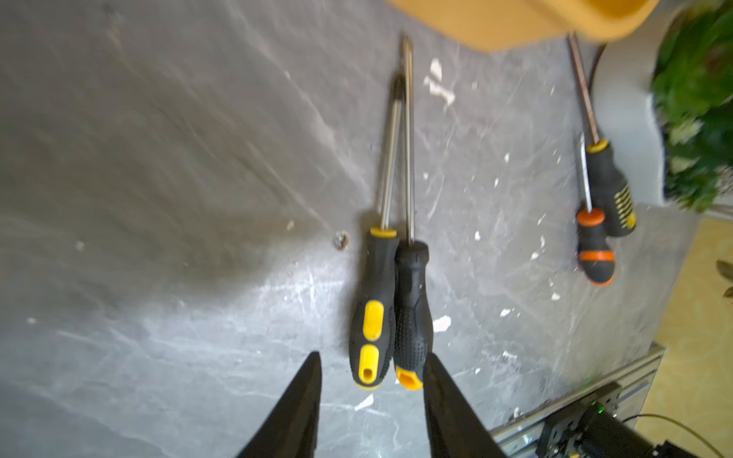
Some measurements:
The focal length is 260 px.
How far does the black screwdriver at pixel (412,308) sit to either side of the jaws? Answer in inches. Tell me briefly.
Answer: Maybe 1.0 in right.
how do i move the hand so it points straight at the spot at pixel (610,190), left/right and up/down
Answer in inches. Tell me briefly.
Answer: About 8.4 in right and 0.4 in up.
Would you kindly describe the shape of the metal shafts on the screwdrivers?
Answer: They are long, thin and straight, like slender rods.
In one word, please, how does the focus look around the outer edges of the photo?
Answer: Blurry
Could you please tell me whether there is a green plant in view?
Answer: Yes, there is.
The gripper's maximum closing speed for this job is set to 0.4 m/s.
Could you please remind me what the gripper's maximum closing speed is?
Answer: 0.4 m/s
